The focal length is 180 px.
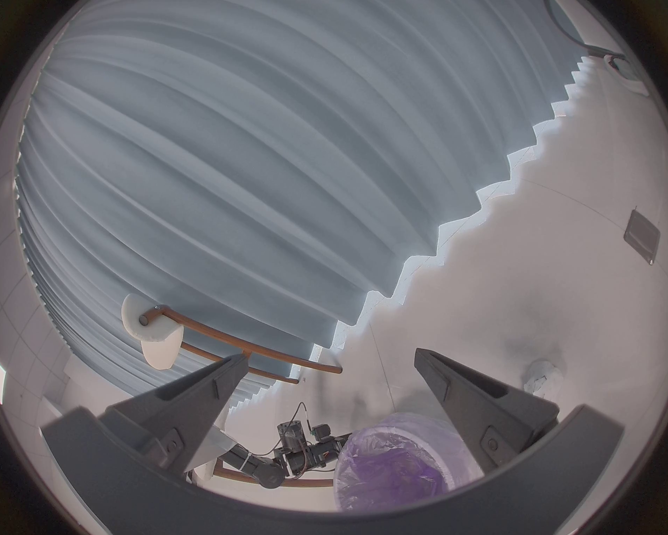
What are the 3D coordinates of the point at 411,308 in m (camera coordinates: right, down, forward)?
(0.257, 0.135, 0.569)

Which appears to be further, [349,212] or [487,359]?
[349,212]

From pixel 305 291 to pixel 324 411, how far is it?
498mm

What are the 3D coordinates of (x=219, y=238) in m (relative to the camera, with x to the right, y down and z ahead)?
(-0.322, -0.083, 0.459)

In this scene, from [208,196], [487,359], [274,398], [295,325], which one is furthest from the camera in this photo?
[274,398]

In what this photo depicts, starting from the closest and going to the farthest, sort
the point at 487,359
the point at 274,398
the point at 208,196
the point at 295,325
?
the point at 487,359, the point at 208,196, the point at 295,325, the point at 274,398

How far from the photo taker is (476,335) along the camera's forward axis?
36.0 cm

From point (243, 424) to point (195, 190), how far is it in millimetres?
1587

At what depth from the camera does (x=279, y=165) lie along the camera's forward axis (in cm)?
41.8

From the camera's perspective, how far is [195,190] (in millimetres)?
416

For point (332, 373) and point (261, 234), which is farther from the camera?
point (332, 373)

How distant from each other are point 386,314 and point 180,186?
2.583 feet

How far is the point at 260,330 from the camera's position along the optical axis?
764 mm

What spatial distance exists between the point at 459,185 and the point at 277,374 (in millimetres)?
1139

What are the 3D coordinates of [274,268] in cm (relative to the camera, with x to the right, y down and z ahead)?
(-18.1, 0.3, 54.2)

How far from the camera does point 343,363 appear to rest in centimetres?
69.5

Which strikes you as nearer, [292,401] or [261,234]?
[261,234]

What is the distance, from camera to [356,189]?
1.492 feet

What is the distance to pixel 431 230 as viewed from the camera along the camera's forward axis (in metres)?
0.545

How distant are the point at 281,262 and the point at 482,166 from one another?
26.86 inches

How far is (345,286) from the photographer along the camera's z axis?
0.682 metres

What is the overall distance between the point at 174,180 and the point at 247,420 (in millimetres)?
1522

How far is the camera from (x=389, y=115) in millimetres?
339
